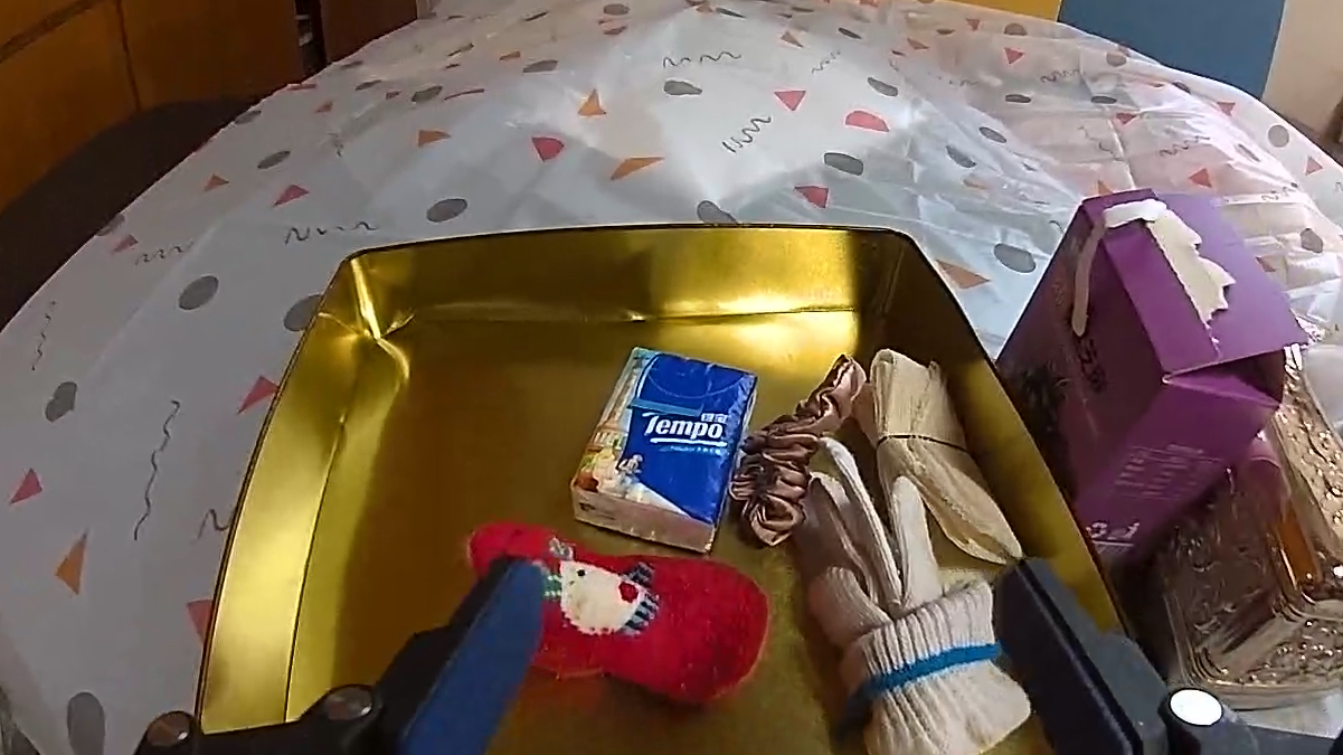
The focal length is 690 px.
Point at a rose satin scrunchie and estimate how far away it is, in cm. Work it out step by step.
Position in the image: (786, 465)
Endpoints: (745, 533), (821, 381)
Span in pixels = √((821 - 745)² + (533 - 381)²) = 170 px
Physical span ≈ 6.4 cm
Distance from the camera = focal length · physical span / span in pixels = 690 · 6.4 / 170 = 26.0 cm
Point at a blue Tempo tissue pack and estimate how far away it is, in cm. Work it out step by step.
Position in the image: (674, 449)
Endpoints: (595, 427), (736, 467)
Span in pixels = √((736 - 595)² + (467 - 427)²) = 147 px
Physical span ≈ 5.4 cm
Distance from the camera = focal length · physical span / span in pixels = 690 · 5.4 / 147 = 25.3 cm
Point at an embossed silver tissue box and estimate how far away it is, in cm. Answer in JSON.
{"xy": [1323, 555], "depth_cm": 16.6}
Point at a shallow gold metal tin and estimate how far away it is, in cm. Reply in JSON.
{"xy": [372, 398], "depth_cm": 28.4}
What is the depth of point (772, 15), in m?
0.741
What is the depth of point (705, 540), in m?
0.237
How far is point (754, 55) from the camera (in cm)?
56.5
